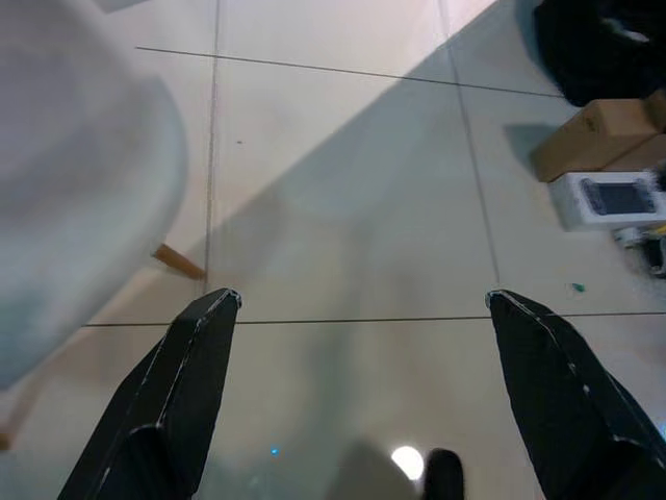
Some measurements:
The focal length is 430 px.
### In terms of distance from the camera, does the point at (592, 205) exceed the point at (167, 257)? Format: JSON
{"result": true}

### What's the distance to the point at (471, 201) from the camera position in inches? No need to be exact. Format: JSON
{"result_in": 36}

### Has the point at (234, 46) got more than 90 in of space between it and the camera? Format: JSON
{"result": false}

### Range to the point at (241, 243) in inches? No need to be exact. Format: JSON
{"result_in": 31}

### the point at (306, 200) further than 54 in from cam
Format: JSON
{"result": false}

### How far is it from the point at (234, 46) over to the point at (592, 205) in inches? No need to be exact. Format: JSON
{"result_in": 33}

